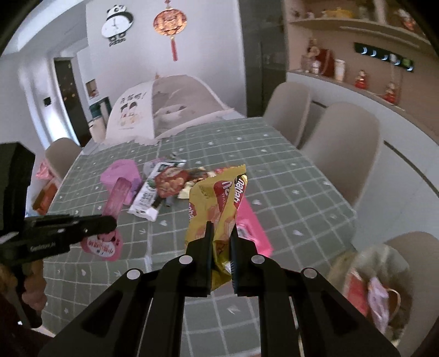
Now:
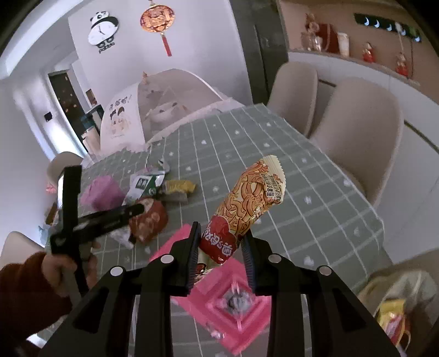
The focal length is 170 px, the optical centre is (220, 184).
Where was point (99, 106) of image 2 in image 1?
[106, 98]
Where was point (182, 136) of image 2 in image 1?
[189, 136]
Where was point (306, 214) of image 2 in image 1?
[294, 201]
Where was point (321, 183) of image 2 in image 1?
[306, 181]
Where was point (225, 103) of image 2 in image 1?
[227, 113]
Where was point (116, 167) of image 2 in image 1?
[125, 156]
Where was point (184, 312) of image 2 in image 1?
hidden
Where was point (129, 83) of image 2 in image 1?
[132, 81]
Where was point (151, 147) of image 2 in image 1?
[161, 142]
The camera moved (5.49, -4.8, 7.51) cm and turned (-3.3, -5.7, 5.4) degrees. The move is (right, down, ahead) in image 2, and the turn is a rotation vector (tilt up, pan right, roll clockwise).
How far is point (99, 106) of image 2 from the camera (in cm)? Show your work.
Match in image 1: (106, 98)
Lens distortion: too large to triangulate
Estimated depth ≈ 76.5 cm
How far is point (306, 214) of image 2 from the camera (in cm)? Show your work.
Match in image 1: (294, 201)
Lens distortion: too large to triangulate
Estimated depth ≈ 24.8 cm
